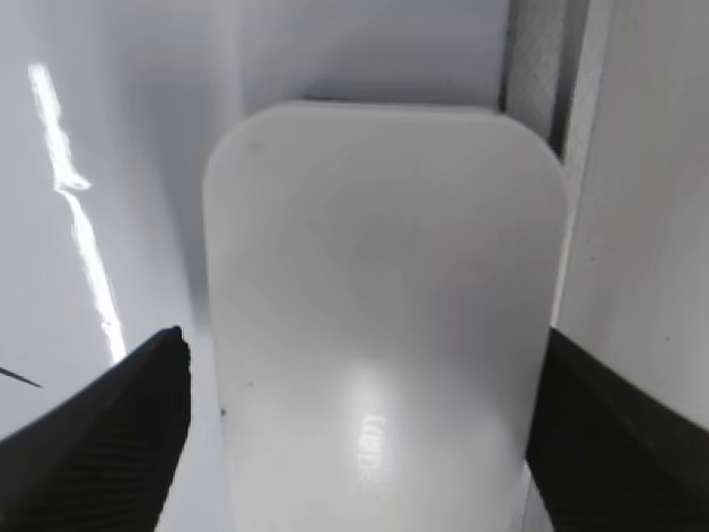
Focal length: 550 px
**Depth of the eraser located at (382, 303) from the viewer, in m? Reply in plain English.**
From where the picture was taken, the eraser located at (382, 303) is about 0.098 meters away.

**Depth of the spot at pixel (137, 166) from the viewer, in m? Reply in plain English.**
From where the picture was taken, the spot at pixel (137, 166) is about 0.128 meters away.

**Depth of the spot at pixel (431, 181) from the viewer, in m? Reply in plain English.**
From where the picture was taken, the spot at pixel (431, 181) is about 0.090 meters away.

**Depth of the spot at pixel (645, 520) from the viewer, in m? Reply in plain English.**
From where the picture was taken, the spot at pixel (645, 520) is about 0.072 meters away.

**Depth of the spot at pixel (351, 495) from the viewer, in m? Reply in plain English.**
From where the picture was taken, the spot at pixel (351, 495) is about 0.118 meters away.

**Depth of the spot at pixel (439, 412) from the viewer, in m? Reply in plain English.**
From where the picture was taken, the spot at pixel (439, 412) is about 0.107 meters away.

